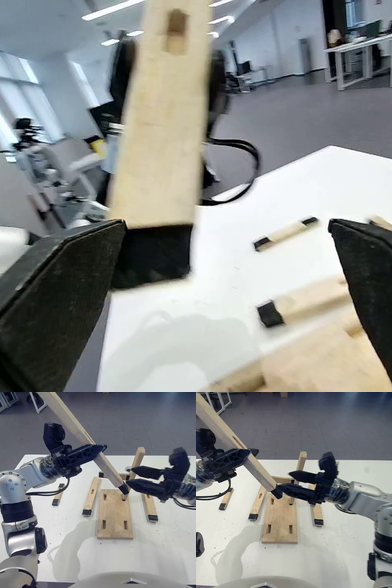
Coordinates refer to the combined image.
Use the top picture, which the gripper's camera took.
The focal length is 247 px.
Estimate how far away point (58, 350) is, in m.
0.062
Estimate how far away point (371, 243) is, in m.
0.072
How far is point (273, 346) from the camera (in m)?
0.317
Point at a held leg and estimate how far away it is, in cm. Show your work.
Location: (162, 107)
Edges: (121, 140), (199, 148)
Size in pixels = √((199 - 121)² + (148 - 140)²) = 78 px
True size ≈ 4.5 cm
Distance from the camera = focal length × true size / size in pixels = 247 × 4.5 / 78 = 14.2 cm
